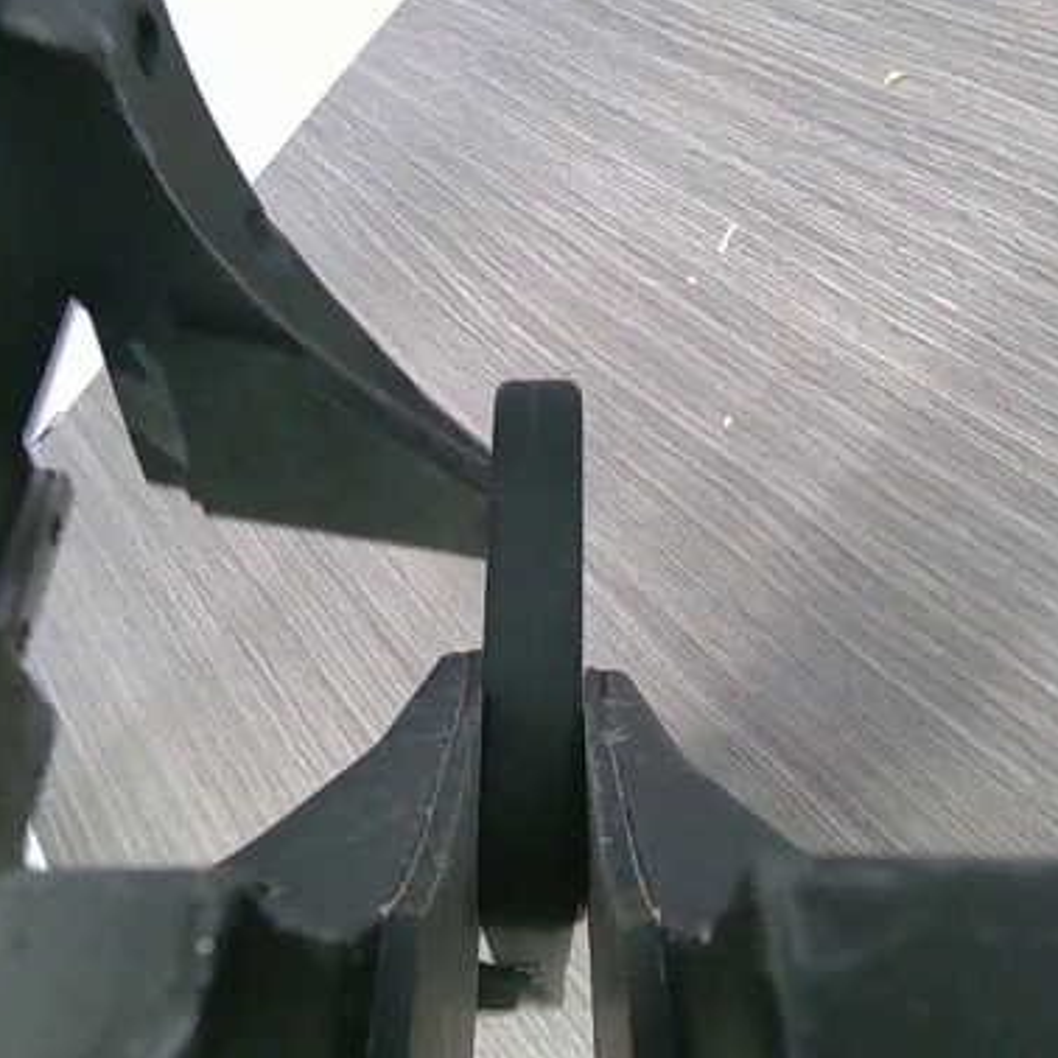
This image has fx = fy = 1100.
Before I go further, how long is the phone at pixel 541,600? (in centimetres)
Roughly 8.0 centimetres
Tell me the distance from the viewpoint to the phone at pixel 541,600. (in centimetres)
Roughly 13.0 centimetres
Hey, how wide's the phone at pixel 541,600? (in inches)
Roughly 0.4 inches
